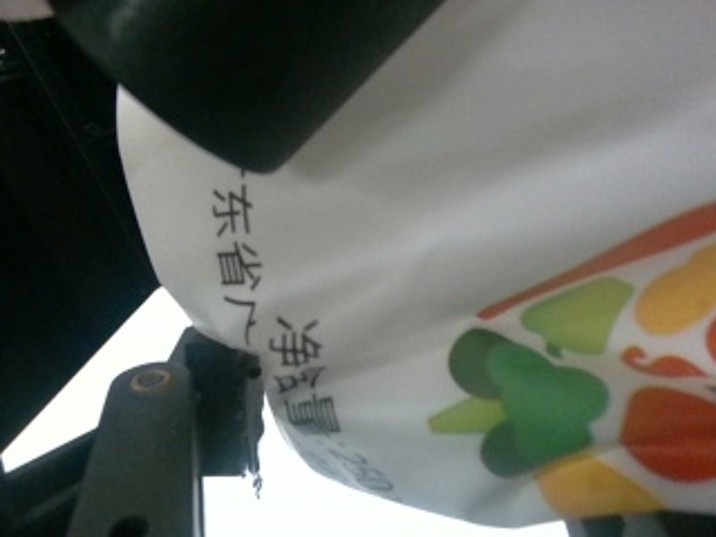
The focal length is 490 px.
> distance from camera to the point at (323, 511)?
23.6 cm.
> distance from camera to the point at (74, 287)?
109.4 cm.
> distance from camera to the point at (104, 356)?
44.0 cm.
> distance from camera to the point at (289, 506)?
24.3 cm.
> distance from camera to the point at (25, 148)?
96.4 cm.
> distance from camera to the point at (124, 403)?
6.7 cm.
